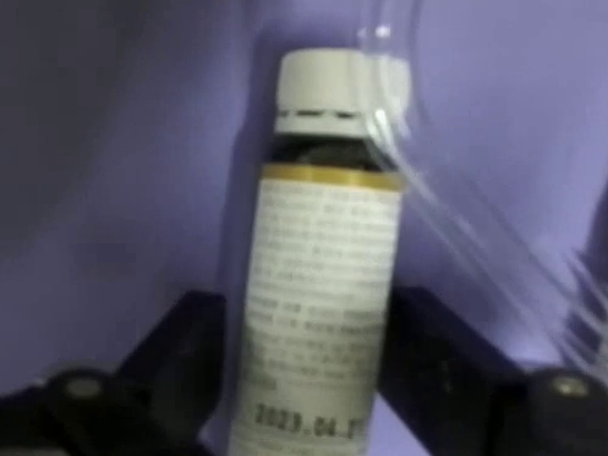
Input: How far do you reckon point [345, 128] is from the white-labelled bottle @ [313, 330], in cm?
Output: approx. 3.3 cm
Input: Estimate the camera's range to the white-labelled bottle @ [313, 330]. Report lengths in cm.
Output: approx. 14.9 cm
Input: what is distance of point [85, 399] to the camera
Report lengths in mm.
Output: approx. 114 mm
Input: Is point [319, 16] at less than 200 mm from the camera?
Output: yep
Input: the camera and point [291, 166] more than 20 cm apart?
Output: nope
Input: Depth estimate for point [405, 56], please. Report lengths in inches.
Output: approx. 6.9 in
